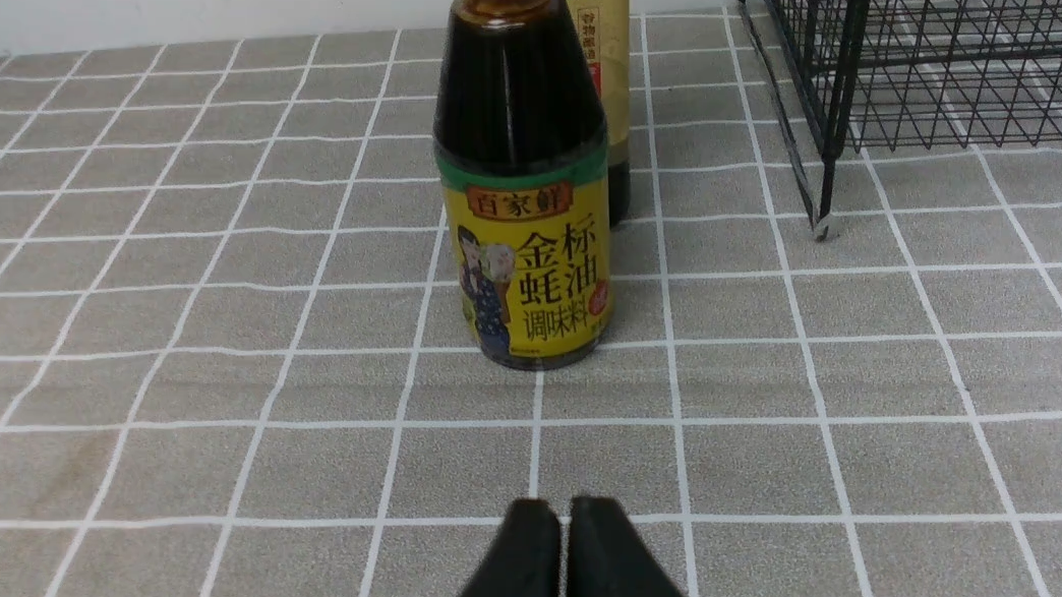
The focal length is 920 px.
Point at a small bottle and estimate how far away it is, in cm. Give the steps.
Position in the image: (518, 116)
Edge pixels: (438, 166), (606, 161)
Apparent size = √((606 − 438)² + (166 − 161)²) = 168 px
Actual size ≈ 5.2 cm
Depth = focal length × actual size ÷ apparent size = 920 × 5.2 ÷ 168 = 28.5 cm
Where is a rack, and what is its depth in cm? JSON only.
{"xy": [960, 53], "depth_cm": 47.5}
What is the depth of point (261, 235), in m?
0.40
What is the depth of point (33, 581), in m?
0.27
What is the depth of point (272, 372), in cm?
33.1
